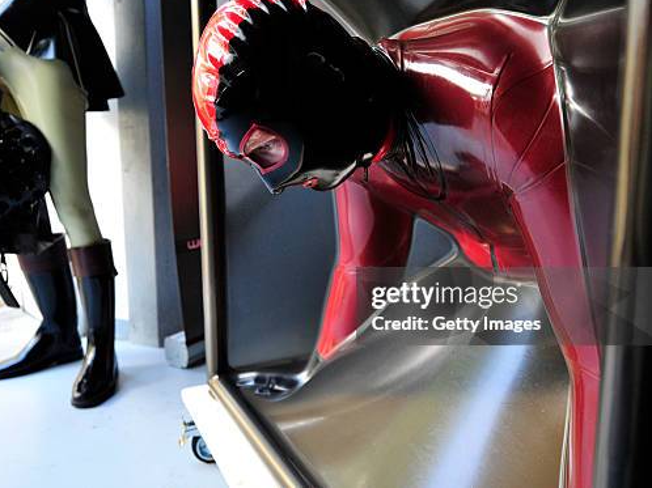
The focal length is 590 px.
I need to know which of the point at (x=638, y=306) and the black leather boot seen at (x=96, y=325) is farther from the camera.
=> the black leather boot seen at (x=96, y=325)
Is the gap between the camera and the point at (x=266, y=106) smaller than 30cm?
=> no
Is it more than 40cm from the camera to the point at (x=410, y=390)?
=> yes
Measure the black leather boot seen at (x=96, y=325) to the point at (x=266, y=106), straight line. Roughly is fine.
=> 95cm
